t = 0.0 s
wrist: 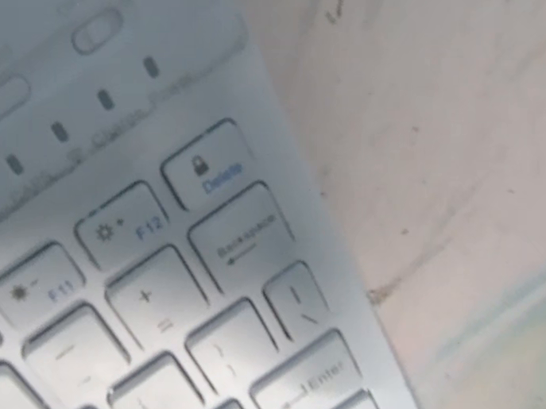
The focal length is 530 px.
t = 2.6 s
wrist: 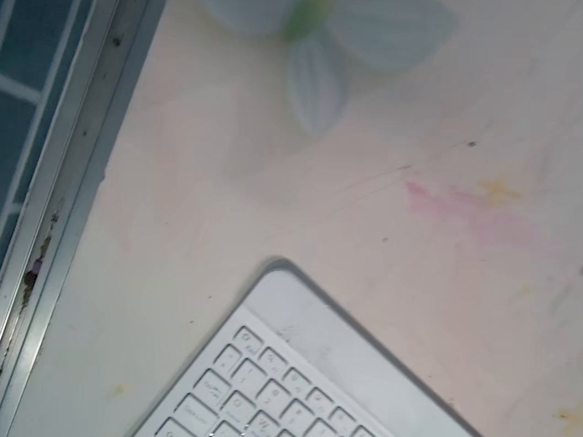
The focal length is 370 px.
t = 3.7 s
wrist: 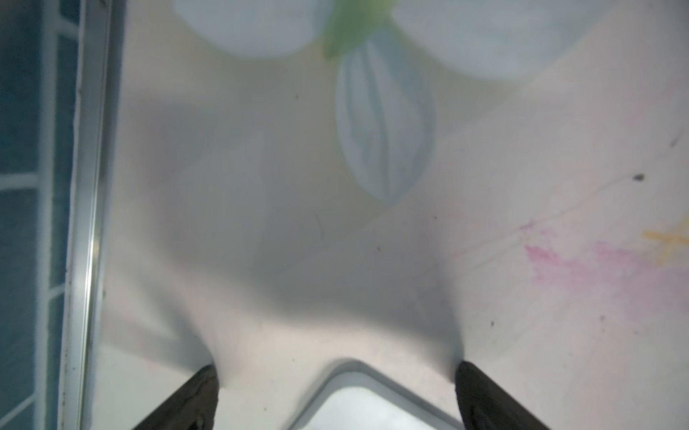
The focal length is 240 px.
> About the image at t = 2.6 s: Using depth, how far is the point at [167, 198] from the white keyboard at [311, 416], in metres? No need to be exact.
Approx. 0.13 m.
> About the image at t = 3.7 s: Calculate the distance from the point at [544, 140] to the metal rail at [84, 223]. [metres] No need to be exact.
Approx. 0.14 m.
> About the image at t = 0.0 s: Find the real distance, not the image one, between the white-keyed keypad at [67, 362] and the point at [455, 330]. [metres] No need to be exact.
Approx. 0.08 m.
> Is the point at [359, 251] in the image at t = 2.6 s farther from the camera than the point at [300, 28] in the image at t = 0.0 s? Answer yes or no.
Yes.
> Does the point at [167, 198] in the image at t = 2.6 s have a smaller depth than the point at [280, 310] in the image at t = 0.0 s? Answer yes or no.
No.
